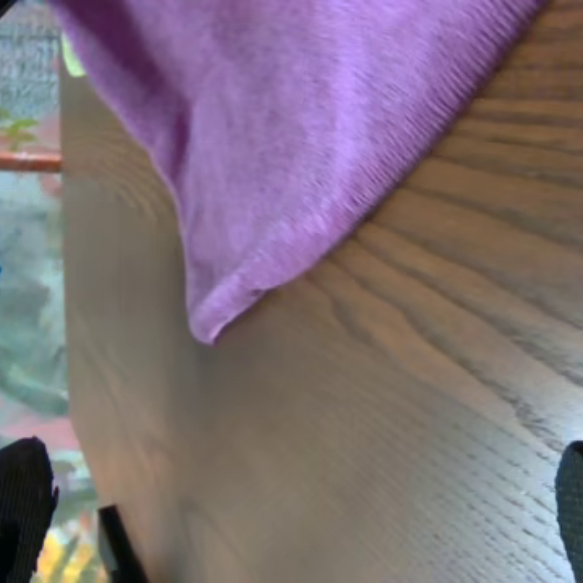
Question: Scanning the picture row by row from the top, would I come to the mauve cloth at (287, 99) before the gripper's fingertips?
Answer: yes

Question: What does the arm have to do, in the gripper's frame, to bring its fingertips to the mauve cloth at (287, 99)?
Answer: left 0.6 cm; up 5.1 cm; forward 16.9 cm

